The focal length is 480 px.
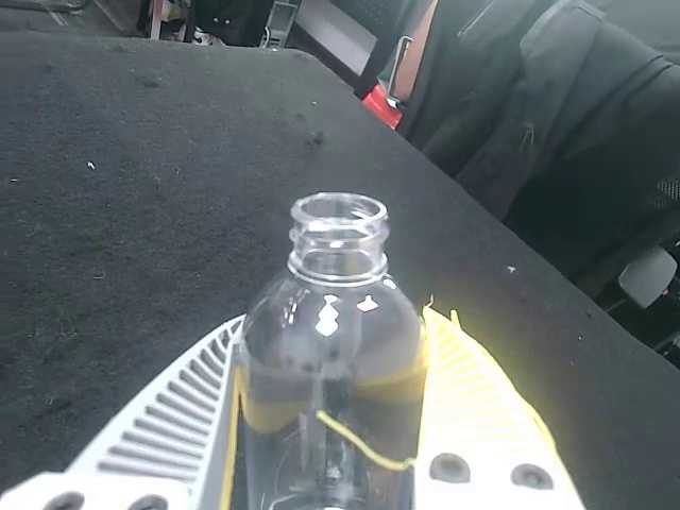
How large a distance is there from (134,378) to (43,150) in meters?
0.160

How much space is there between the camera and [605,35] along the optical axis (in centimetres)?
50.2

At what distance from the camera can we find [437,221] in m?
0.406

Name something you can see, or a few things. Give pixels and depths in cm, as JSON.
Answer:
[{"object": "topless bottle", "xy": [339, 266], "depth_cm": 10.1}]

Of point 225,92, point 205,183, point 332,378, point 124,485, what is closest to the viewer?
point 124,485

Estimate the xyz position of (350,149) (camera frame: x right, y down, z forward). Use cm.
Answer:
(2.0, -8.9, 43.2)

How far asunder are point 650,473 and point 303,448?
30.1 cm

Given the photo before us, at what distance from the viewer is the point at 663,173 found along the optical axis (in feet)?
1.702

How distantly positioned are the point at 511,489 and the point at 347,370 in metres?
0.036

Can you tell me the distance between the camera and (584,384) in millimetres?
335

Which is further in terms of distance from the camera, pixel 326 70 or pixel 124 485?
pixel 326 70

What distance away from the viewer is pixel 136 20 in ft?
5.010

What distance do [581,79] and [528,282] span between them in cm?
26.1

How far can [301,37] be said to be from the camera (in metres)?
2.072

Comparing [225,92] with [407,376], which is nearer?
[407,376]

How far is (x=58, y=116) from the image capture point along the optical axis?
31.1 cm

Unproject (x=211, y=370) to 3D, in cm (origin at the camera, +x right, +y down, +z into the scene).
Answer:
(-2.5, 2.6, 10.4)

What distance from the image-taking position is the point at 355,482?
0.101 meters
